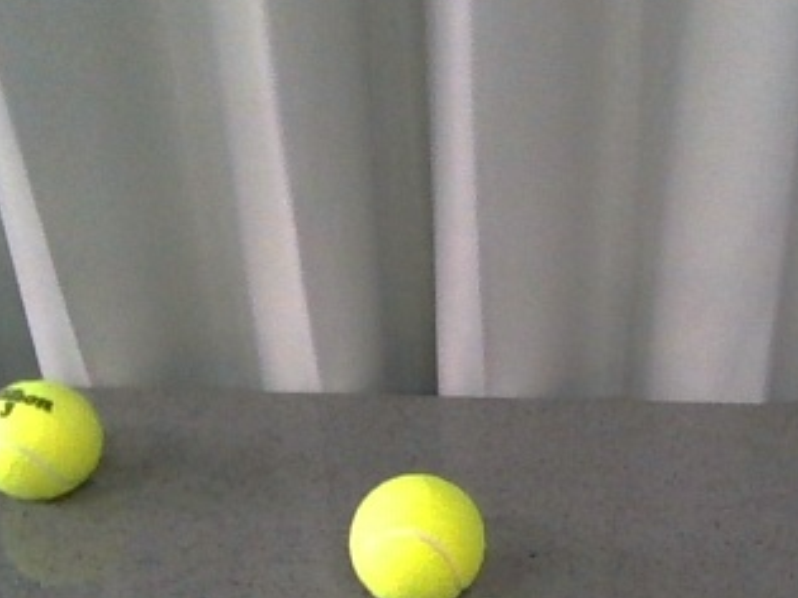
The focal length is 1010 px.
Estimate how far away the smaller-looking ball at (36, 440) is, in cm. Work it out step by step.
Real span ≈ 6.8 cm
Endpoints: (36, 381), (36, 500)
Apparent span = 500 − 381 = 119 px
Depth = focal length × real span ÷ apparent span = 1010 × 6.8 ÷ 119 = 57.7 cm
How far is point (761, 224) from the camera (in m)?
0.65
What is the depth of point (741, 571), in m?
0.55
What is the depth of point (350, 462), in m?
0.64
